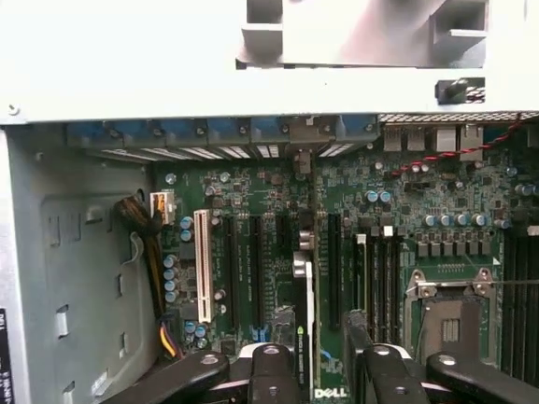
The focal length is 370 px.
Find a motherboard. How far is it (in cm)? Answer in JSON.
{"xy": [399, 231], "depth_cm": 27.8}
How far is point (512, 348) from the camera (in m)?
0.306
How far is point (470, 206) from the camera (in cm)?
29.7
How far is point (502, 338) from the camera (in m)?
0.306
